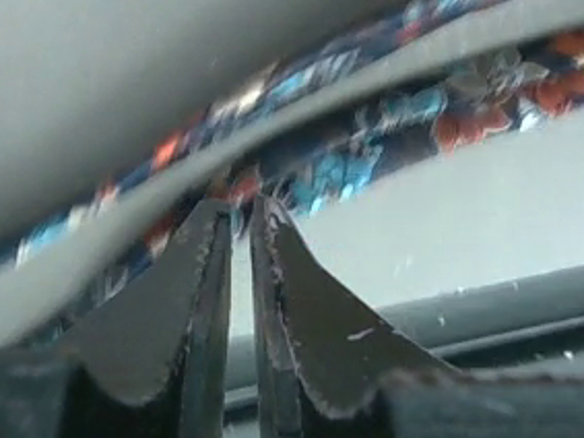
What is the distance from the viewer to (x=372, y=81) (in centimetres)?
27.4

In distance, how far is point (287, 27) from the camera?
26.1 cm

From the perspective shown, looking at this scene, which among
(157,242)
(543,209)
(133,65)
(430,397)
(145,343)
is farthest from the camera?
(543,209)

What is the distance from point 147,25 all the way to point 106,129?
0.124ft

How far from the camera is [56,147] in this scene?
0.26m

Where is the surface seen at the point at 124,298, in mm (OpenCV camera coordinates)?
(-20, 9, 97)

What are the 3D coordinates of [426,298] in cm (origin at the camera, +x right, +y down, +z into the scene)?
(5.2, 3.0, 32.6)

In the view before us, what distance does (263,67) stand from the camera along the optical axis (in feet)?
0.87

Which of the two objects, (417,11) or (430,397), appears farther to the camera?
(417,11)

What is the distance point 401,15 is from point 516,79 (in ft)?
0.15

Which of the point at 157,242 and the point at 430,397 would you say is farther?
the point at 157,242

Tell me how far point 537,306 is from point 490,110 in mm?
110

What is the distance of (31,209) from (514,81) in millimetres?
169

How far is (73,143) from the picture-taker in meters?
0.26

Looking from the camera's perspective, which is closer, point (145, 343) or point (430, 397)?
point (430, 397)

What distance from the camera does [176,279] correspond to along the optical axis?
0.10 m

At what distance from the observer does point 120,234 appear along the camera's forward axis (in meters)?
0.28

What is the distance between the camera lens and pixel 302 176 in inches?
10.40

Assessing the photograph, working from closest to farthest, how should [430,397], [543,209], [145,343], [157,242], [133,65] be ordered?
[430,397]
[145,343]
[133,65]
[157,242]
[543,209]

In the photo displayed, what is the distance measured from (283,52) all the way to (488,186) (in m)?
0.10

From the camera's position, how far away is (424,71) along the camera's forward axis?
27.8 cm

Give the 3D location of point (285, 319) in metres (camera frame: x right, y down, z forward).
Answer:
(-0.001, 0.011, 0.092)

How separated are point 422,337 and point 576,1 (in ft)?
0.48
